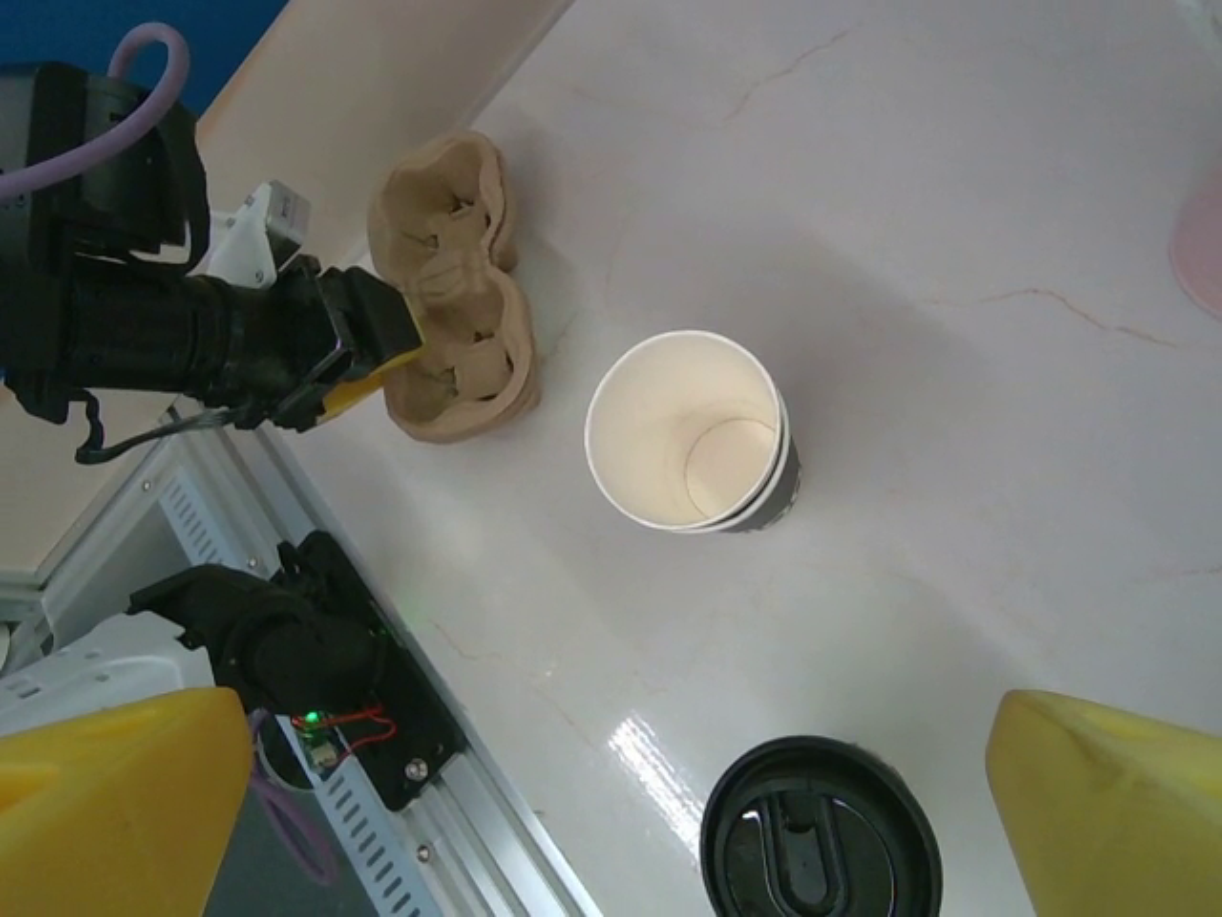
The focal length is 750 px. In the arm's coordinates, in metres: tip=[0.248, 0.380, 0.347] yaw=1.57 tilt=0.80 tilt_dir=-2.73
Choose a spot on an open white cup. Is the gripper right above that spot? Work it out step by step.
Open white cup: pixel (688, 430)
Going straight down, the gripper lands at: (858, 670)
Gap right in the image ~ -0.078 m
Gap up in the image ~ 0.127 m
Image right, in the arm's axes = (cos(yaw), sin(yaw)) = (cos(1.57), sin(1.57)) = (0.001, 1.000)
Image up, in the arm's axes = (-sin(yaw), cos(yaw)) = (-1.000, 0.001)
Move = gap right * image right + gap up * image up = -0.078 * (0.001, 1.000) + 0.127 * (-1.000, 0.001) = (-0.127, -0.078) m
Goal = tip + move = (0.248, 0.380) + (-0.127, -0.078) = (0.121, 0.302) m
Length of the move = sqrt((-0.127)**2 + (-0.078)**2) = 0.149 m
Lined up (within 0.02 m)? 0.149 >= 0.02, so no
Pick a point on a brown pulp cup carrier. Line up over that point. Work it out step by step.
Brown pulp cup carrier: pixel (455, 287)
Going straight down, the gripper lands at: (858, 670)
Gap right in the image ~ -0.232 m
Gap up in the image ~ 0.239 m
Image right, in the arm's axes = (cos(yaw), sin(yaw)) = (cos(1.57), sin(1.57)) = (0.001, 1.000)
Image up, in the arm's axes = (-sin(yaw), cos(yaw)) = (-1.000, 0.001)
Move = gap right * image right + gap up * image up = -0.232 * (0.001, 1.000) + 0.239 * (-1.000, 0.001) = (-0.239, -0.232) m
Goal = tip + move = (0.248, 0.380) + (-0.239, -0.232) = (0.009, 0.148) m
Length of the move = sqrt((-0.239)**2 + (-0.232)**2) = 0.333 m
Lined up before moving (within 0.02 m)? 0.333 >= 0.02, so no
